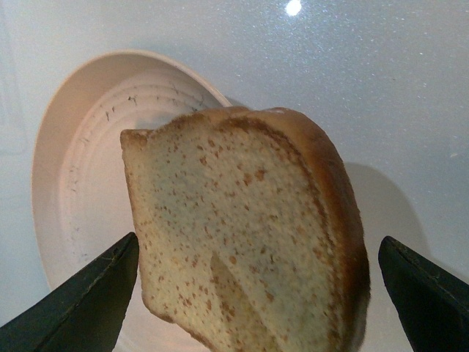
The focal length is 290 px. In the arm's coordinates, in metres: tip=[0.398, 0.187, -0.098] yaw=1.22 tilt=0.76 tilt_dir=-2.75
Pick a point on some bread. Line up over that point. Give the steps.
Bread: pixel (250, 231)
Going straight down, the gripper lands at: (258, 244)
Error right in the image ≈ -0.004 m
Error up in the image ≈ 0.004 m
Image right, in the arm's axes = (cos(yaw), sin(yaw)) = (cos(1.22), sin(1.22)) = (0.344, 0.939)
Image up, in the arm's axes = (-sin(yaw), cos(yaw)) = (-0.939, 0.344)
Move = error right * image right + error up * image up = -0.004 * (0.344, 0.939) + 0.004 * (-0.939, 0.344) = (-0.005, -0.002) m
New position = tip + move = (0.398, 0.187) + (-0.005, -0.002) = (0.393, 0.185) m
Length of the move = sqrt((-0.005)^2 + (-0.002)^2) = 0.005 m
Lined up to begin with (within 0.02 m)? 0.005 < 0.02, so yes
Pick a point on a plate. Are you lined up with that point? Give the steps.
Plate: pixel (122, 89)
Going straight down, the gripper lands at: (258, 244)
Error right in the image ≈ -0.119 m
Error up in the image ≈ 0.081 m
Image right, in the arm's axes = (cos(yaw), sin(yaw)) = (cos(1.22), sin(1.22)) = (0.344, 0.939)
Image up, in the arm's axes = (-sin(yaw), cos(yaw)) = (-0.939, 0.344)
Move = error right * image right + error up * image up = -0.119 * (0.344, 0.939) + 0.081 * (-0.939, 0.344) = (-0.117, -0.084) m
New position = tip + move = (0.398, 0.187) + (-0.117, -0.084) = (0.281, 0.103) m
Length of the move = sqrt((-0.117)^2 + (-0.084)^2) = 0.144 m
Lined up (within 0.02 m)? 0.144 >= 0.02, so no
